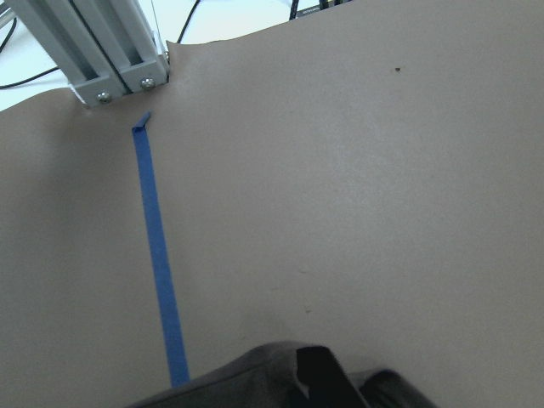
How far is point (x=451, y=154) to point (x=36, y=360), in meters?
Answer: about 0.271 meters
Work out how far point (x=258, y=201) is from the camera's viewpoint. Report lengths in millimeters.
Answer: about 244 millimeters
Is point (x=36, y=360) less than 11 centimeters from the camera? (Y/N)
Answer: N
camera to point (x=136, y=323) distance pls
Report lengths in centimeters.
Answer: about 22.0 centimeters
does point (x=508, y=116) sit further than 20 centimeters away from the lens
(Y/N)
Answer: Y
